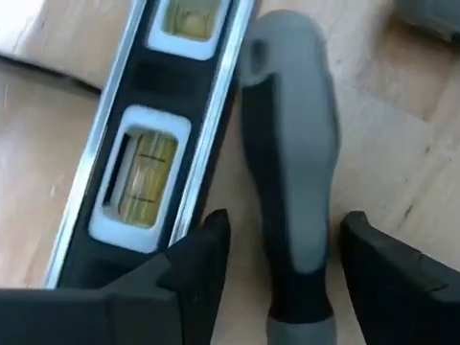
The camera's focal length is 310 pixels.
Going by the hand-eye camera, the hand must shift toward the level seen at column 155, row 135 up.
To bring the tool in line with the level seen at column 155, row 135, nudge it left.
